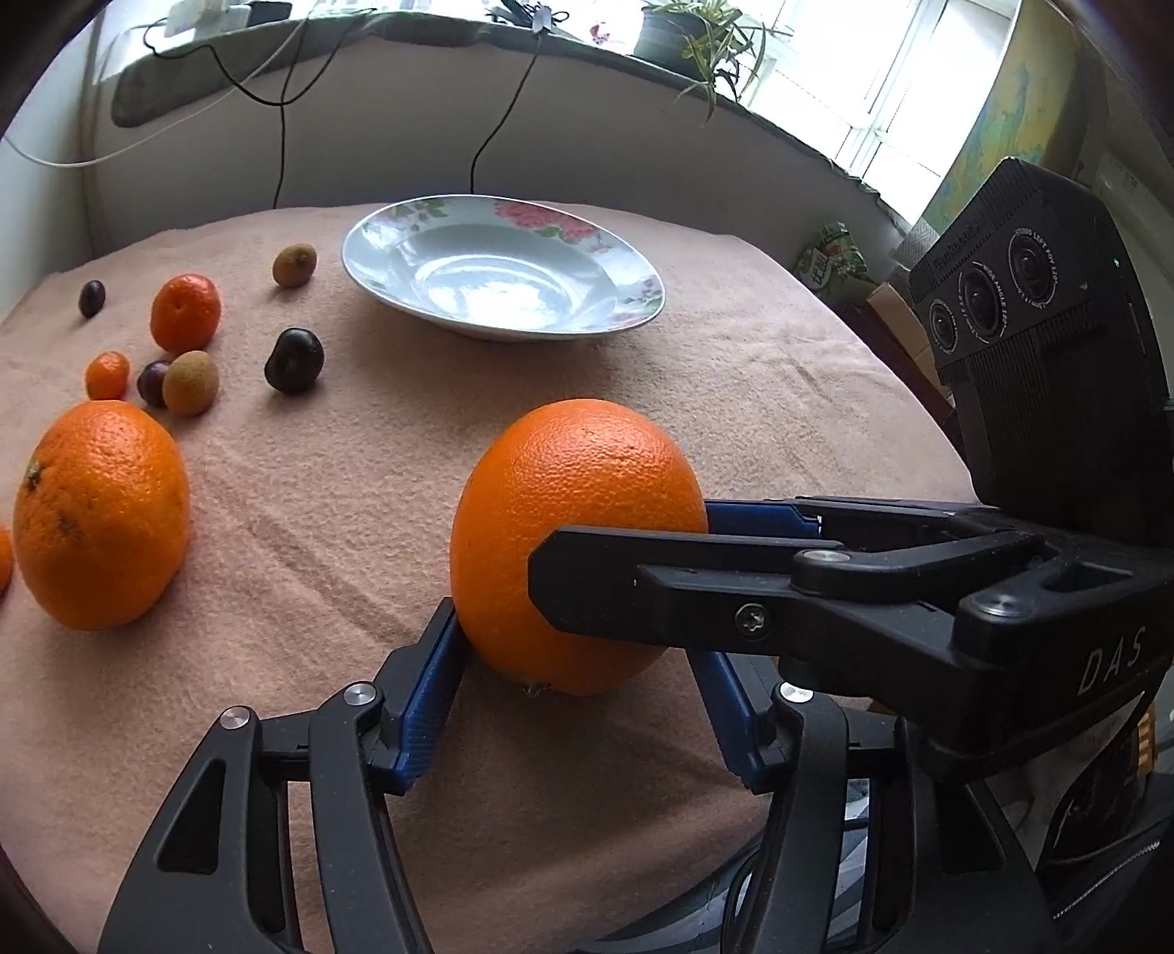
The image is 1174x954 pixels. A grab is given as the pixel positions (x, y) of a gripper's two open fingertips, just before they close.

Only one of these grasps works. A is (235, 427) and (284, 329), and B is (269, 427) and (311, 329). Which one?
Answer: B

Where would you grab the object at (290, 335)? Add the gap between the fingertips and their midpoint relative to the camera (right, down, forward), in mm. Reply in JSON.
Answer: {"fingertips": [[238, 374], [357, 368]], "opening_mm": 56, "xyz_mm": [-118, -49, 156]}

